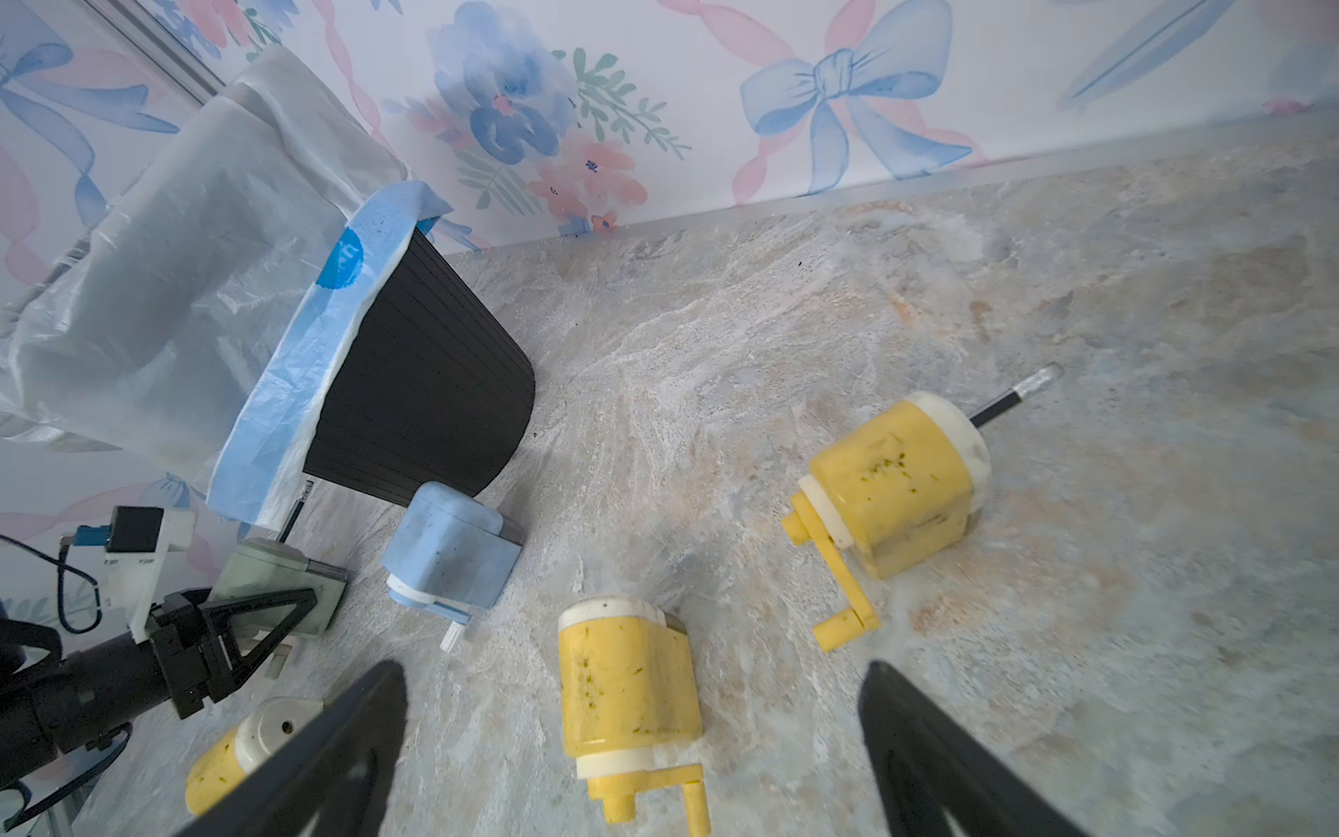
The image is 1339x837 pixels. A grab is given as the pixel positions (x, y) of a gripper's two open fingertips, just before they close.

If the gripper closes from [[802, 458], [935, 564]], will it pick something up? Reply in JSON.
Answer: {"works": true}

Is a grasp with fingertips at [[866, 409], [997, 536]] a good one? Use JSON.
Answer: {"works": true}

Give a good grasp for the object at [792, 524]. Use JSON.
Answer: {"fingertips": [[796, 470], [926, 566]]}

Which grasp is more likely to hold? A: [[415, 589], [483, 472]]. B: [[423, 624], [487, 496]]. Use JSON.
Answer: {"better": "B", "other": "finger_hits_object"}

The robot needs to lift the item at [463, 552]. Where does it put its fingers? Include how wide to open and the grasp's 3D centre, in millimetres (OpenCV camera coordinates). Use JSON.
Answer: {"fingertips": [[415, 618], [487, 497]], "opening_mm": 89, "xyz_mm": [-134, 91, 335]}

